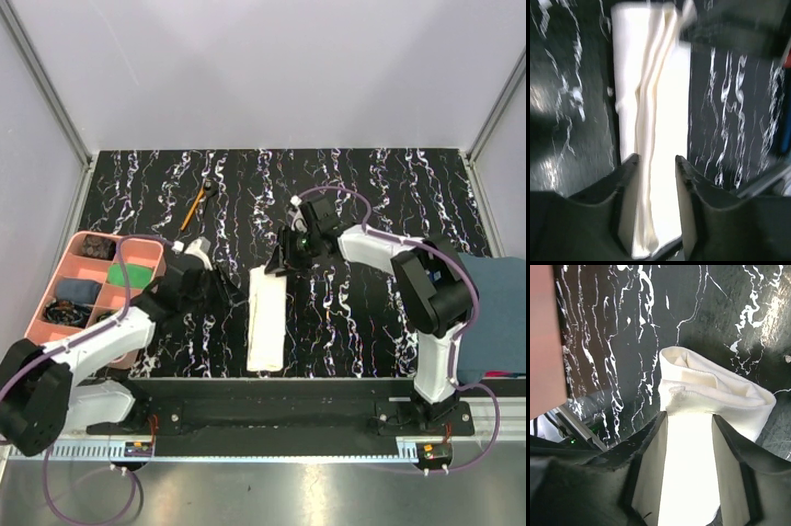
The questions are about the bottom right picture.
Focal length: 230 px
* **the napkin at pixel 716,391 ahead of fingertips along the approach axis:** 0.011 meters
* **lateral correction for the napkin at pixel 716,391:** right
